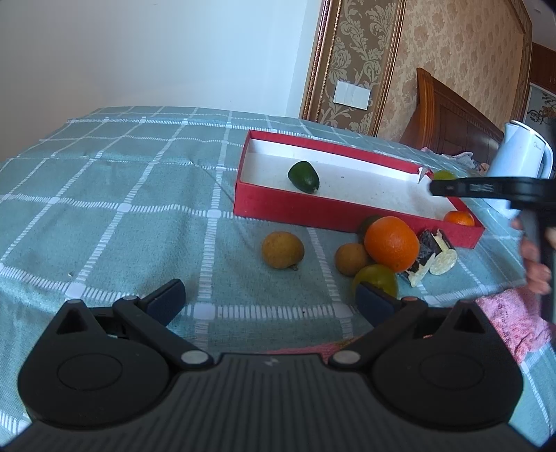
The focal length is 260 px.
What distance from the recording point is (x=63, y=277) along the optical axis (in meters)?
0.133

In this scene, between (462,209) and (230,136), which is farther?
(230,136)

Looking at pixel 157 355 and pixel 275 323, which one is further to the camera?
pixel 275 323

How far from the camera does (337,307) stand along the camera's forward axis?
0.164 metres

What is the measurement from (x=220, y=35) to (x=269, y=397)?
36.09 inches

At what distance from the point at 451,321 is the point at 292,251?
0.121 meters

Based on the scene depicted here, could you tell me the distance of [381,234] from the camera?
0.544ft

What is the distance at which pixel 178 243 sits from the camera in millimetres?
190

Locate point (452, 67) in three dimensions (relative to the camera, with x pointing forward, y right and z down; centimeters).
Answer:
(104.6, 108.1, -90.0)

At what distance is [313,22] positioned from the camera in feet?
2.278

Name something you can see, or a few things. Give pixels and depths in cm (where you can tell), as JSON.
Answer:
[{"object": "box", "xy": [348, 212], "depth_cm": 22.8}, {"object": "yellow-green fruit", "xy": [377, 280]}, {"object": "white kettle", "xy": [521, 163]}, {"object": "pink cloth", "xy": [514, 320]}, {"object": "teal checked cloth", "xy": [122, 209], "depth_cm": 21.3}, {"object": "tomato", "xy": [445, 175]}]

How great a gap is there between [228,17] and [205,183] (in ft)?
2.396

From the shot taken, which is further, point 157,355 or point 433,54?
point 433,54

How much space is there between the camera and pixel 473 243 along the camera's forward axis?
0.259 meters

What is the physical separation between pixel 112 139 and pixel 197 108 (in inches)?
12.30

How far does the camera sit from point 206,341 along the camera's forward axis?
12.8cm

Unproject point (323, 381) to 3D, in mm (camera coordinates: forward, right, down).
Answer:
(52, 12, 38)

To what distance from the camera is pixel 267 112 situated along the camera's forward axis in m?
0.905
